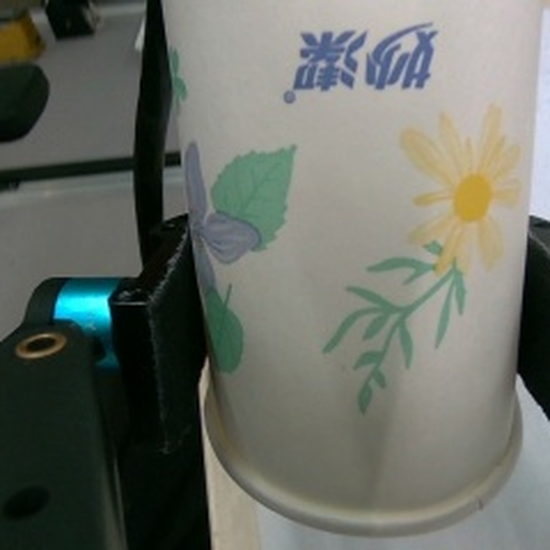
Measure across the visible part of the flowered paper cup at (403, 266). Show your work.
True size ≈ 5.5 cm
Edges: (198, 266), (523, 266)
Apparent size = 523 − 198 = 325 px
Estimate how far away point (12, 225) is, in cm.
127.1
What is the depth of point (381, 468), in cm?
8.3
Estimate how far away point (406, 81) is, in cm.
6.6
